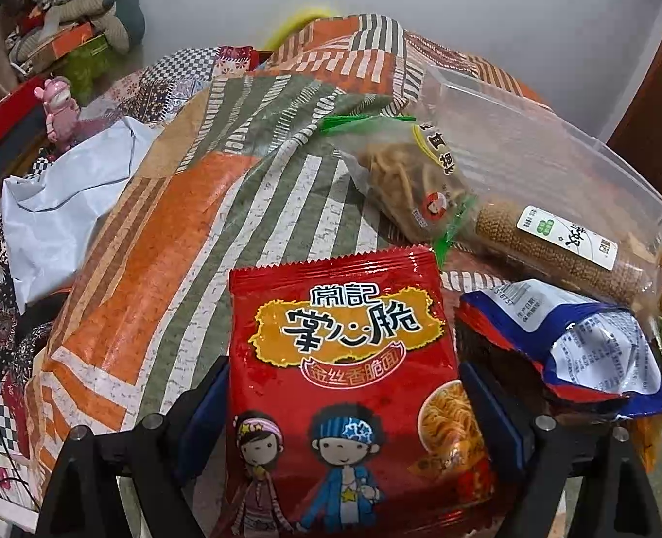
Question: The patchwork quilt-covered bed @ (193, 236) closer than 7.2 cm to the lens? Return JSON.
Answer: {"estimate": false}

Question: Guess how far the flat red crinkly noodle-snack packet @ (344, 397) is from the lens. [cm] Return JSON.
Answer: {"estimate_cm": 8.5}

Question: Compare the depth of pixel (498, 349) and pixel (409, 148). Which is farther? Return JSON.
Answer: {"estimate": "pixel (409, 148)"}

